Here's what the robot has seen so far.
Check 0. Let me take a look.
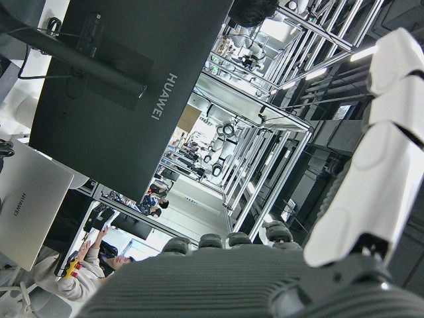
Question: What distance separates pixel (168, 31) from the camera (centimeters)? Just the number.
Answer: 64.2

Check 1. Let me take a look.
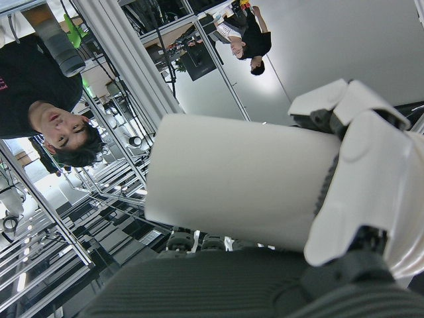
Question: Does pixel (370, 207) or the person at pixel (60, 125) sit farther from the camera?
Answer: person at pixel (60, 125)

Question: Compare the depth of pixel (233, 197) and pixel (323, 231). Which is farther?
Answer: pixel (233, 197)

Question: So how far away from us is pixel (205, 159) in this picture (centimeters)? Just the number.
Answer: 11.7

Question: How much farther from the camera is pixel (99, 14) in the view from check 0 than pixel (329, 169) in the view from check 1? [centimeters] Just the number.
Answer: 54.0

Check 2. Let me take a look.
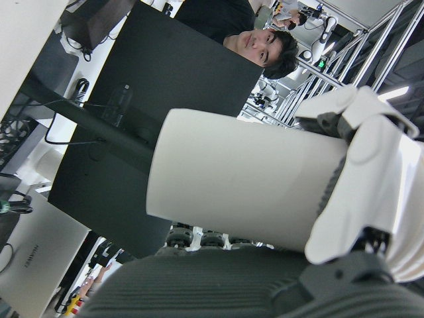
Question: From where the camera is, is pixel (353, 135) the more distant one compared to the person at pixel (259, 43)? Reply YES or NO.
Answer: NO

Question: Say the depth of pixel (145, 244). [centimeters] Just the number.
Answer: 73.4

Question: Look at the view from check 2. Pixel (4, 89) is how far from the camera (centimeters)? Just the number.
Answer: 47.6

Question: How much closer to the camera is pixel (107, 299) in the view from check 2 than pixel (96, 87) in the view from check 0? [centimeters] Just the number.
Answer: 60.7

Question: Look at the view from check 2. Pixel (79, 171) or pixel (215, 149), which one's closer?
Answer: pixel (215, 149)

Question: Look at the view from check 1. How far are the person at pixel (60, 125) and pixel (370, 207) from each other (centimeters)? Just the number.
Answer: 129.3

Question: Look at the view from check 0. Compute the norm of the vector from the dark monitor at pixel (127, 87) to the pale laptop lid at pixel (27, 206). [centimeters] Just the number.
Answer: 51.6

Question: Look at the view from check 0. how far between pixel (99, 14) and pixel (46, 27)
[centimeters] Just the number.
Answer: 22.5

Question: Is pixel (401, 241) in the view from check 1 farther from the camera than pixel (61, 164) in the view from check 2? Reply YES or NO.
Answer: NO

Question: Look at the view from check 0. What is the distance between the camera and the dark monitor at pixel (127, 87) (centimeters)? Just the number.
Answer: 60.4

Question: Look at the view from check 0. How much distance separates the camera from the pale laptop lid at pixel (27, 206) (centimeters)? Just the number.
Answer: 86.1

